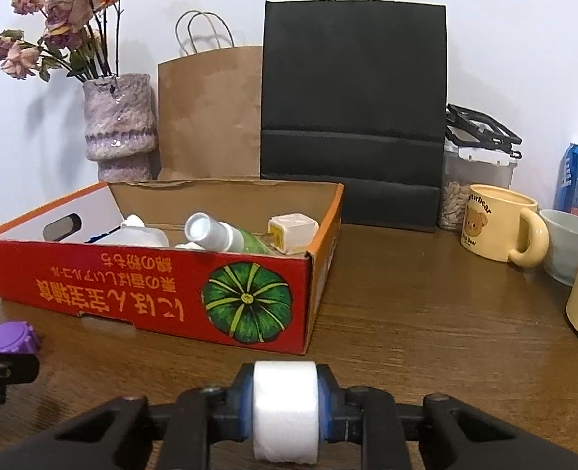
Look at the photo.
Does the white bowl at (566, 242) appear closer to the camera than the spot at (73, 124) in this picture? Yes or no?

Yes

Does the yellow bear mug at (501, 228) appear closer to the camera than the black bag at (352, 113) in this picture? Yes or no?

Yes

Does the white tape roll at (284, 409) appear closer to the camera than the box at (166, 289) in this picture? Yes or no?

Yes

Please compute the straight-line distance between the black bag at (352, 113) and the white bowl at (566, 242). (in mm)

315 millimeters

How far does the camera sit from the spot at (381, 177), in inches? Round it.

19 inches

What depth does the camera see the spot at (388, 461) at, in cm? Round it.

6 centimeters

